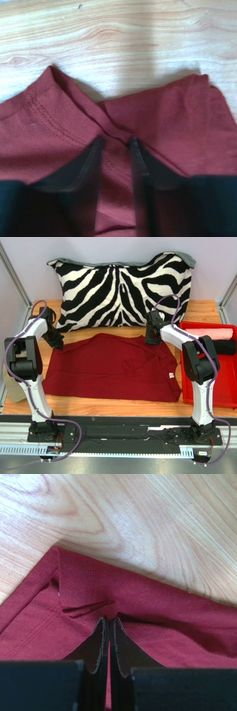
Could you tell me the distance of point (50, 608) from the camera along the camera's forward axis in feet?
0.507

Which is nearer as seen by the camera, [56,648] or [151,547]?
[151,547]

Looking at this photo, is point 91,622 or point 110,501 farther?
point 91,622

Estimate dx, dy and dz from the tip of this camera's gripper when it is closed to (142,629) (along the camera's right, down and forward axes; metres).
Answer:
(0.026, 0.010, 0.030)

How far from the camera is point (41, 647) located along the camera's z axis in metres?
0.178

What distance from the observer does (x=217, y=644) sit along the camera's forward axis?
8.27 inches

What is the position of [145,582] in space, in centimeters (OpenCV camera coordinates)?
(1.9, -0.7, 15.4)

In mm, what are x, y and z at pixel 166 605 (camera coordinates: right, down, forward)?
(38, 11, 170)

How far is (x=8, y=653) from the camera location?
0.175 meters

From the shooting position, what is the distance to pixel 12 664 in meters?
0.032

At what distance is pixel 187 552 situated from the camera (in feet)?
0.491

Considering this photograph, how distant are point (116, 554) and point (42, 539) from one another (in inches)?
1.82

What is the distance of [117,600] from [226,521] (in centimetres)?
8.9

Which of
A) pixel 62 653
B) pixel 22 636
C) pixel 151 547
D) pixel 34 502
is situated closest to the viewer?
pixel 34 502

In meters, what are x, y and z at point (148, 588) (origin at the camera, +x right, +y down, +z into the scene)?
(0.021, -0.003, 0.157)

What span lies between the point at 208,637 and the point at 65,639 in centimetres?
13.3

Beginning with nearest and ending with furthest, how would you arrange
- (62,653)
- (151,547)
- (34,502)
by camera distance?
(34,502), (151,547), (62,653)

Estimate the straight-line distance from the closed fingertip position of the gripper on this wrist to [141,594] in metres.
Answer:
0.031

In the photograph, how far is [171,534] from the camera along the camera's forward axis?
0.139 metres

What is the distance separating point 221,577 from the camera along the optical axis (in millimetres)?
170

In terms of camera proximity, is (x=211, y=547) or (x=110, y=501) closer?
(x=110, y=501)

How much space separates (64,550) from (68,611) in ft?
0.159

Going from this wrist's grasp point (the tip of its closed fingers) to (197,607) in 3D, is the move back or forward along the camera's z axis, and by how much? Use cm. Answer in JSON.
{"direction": "forward", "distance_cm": 2.8}

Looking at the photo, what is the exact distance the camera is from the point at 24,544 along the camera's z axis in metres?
0.125

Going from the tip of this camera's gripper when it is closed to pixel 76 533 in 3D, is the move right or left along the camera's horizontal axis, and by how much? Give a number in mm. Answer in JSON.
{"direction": "left", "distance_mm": 19}

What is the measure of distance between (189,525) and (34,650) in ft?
0.504

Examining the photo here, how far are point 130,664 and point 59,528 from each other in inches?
3.49
